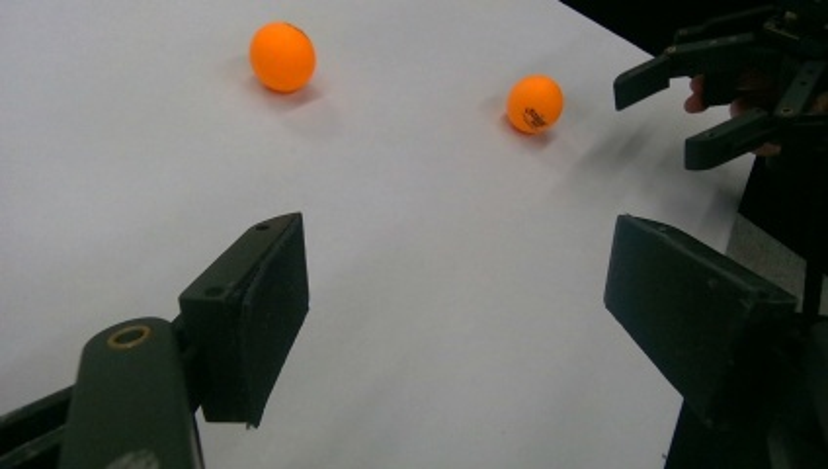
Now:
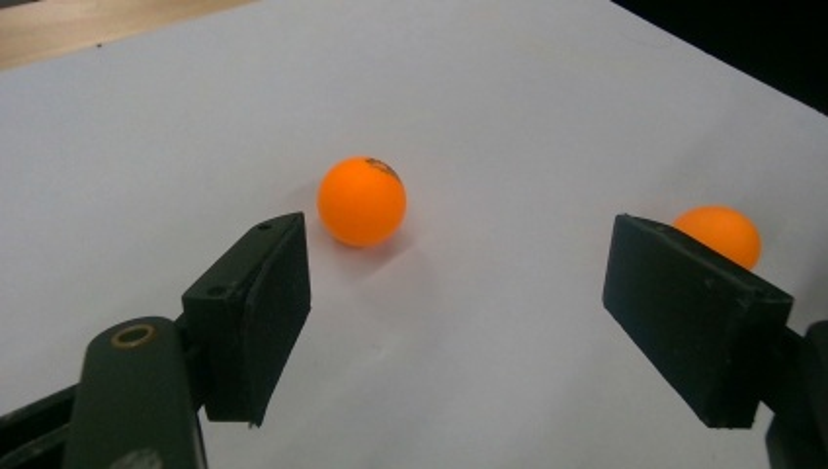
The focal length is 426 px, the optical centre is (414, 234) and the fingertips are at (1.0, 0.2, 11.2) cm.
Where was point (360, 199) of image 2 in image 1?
[283, 53]
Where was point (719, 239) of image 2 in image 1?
[537, 97]
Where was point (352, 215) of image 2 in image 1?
[277, 66]
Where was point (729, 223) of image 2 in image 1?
[543, 86]
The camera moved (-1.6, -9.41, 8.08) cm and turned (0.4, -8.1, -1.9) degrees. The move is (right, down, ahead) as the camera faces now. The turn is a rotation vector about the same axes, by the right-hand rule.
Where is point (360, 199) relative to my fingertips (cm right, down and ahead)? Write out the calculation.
Match in image 1: (283, 53)
Lens distortion: small
Without the rotation = (283, 53) rotated by (-0.4, 8.1, 1.9) degrees = (353, 59)
Shift in y = 59 - 199 = -140 px
Pixels from centre = 59 - 234 = -175 px
Depth = (focal length * move down - pixels from centre * move ahead) / shift = (426 * (-9.41) - (-175) * 8.08) / (-140) = (-4008.66 - (-1414)) / (-140) = -2594.66 / (-140) = 18.5 cm
Right of the camera = (x - centre x) * depth / focal length = (360 - 414) * 18.5 / 426 = -2.3 cm
Down from the camera = (y - centre y) * depth / focal length = (199 - 234) * 18.5 / 426 = -1.5 cm
From the fingertips = (right, down, depth) - fingertips = (-2.3, -1.5, 18.5) - (1.0, 0.2, 11.2) = (-3.3, -1.7, 7.3) cm
If I closed now, would that point be between the fingertips? no
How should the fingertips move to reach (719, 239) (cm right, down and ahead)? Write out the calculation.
Match in image 1: (537, 97)
Lens distortion: small
Without the rotation = (537, 97) rotated by (-0.4, 8.1, 1.9) degrees = (610, 98)
Shift in y = 98 - 239 = -141 px
Pixels from centre = 98 - 234 = -136 px
Depth = (focal length * move down - pixels from centre * move ahead) / shift = (426 * (-9.41) - (-136) * 8.08) / (-141) = (-4008.66 - (-1098.88)) / (-141) = -2909.78 / (-141) = 20.6 cm
Right of the camera ~ 15.0 cm
Down from the camera ~ 0.2 cm
From the fingertips = (right, down, depth) - fingertips = (15.0, 0.2, 20.6) - (1.0, 0.2, 11.2) = (14.0, 0.0, 9.4) cm
If I closed now, would that point be between the fingertips? no
